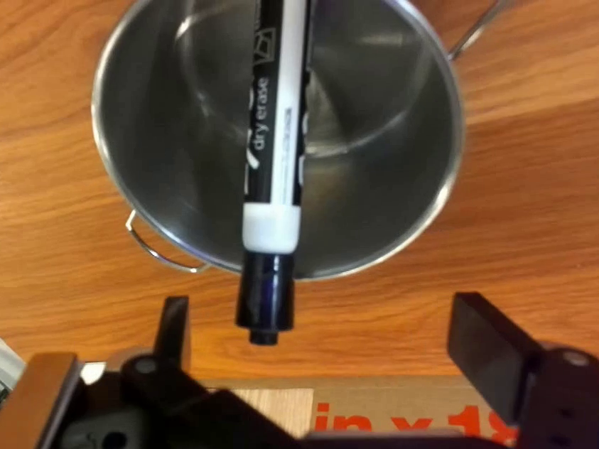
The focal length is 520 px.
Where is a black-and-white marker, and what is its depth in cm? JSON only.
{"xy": [273, 170], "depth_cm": 14.5}
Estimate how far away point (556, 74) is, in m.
0.171
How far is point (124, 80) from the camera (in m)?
0.160
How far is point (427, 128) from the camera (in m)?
0.158
